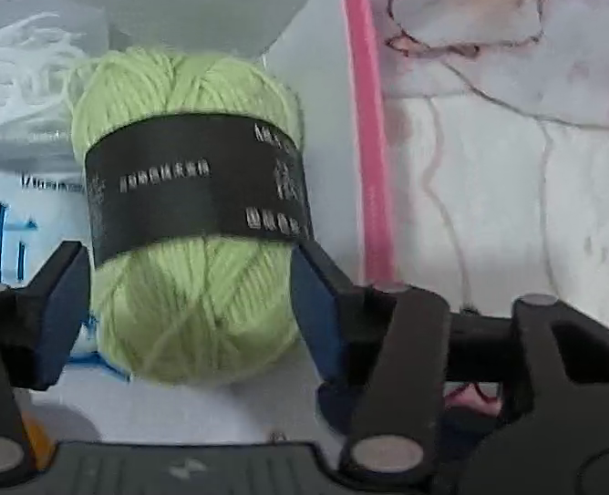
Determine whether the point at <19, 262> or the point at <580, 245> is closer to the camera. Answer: the point at <19, 262>
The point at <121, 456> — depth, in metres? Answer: approx. 0.066 m
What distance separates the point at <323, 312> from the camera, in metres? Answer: approx. 0.123 m
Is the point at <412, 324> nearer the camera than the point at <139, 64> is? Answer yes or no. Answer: yes
